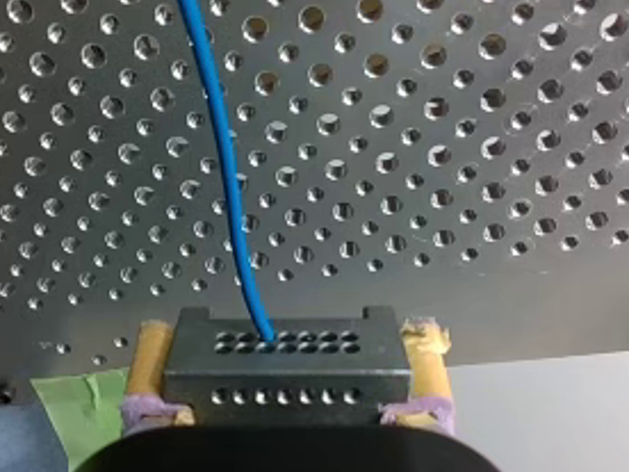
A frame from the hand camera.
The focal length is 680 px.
How far apart are the table at x=536, y=126 and the point at x=17, y=19 in real space, point to point? Reply in plain English.
It comes to 8 in.
Which is more close to camera, the point at x=550, y=236 or the point at x=575, y=454? Reply in plain English.
Pretty sure it's the point at x=550, y=236.
Compute the depth of the table at x=536, y=126 in camera coordinates. Reply in plain English.
It's 10 in away.
